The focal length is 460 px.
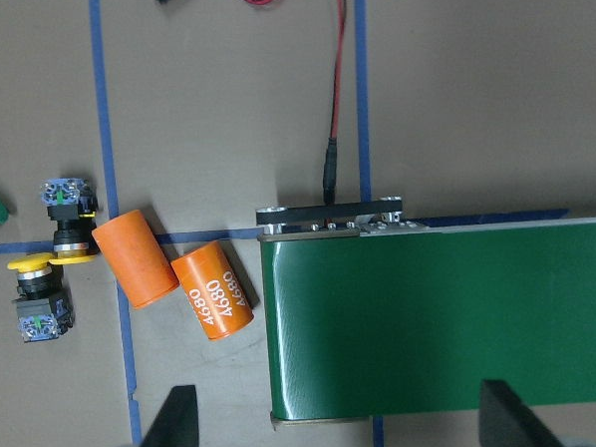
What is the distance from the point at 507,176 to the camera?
1.402 ft

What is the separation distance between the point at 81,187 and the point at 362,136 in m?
0.262

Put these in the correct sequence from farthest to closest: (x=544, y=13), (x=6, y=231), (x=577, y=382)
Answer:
(x=6, y=231) → (x=544, y=13) → (x=577, y=382)

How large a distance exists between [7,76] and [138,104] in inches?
4.95

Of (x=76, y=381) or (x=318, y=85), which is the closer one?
(x=318, y=85)

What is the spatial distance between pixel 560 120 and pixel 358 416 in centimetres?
31.9

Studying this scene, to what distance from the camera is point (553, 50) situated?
0.415 m

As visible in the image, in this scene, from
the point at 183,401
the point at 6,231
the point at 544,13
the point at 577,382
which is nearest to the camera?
the point at 183,401

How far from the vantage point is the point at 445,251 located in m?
0.363

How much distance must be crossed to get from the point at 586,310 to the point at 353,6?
0.323 m

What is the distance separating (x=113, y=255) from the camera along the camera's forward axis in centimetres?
40.6

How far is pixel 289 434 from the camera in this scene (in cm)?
45.8

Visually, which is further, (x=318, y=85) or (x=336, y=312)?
(x=318, y=85)

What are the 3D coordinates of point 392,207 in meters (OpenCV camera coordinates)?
(0.080, -0.014, 0.391)

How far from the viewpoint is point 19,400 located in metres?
0.464

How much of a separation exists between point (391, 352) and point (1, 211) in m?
0.376

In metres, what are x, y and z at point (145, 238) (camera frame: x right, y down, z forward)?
(-0.136, 0.014, 0.410)

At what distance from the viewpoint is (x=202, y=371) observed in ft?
1.494

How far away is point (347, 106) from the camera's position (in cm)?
42.5

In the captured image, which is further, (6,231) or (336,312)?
(6,231)

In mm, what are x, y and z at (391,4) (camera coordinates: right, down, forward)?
(84, -196, 416)

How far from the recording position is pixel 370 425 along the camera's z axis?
454 millimetres

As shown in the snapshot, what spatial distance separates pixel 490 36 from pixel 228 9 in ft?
0.779
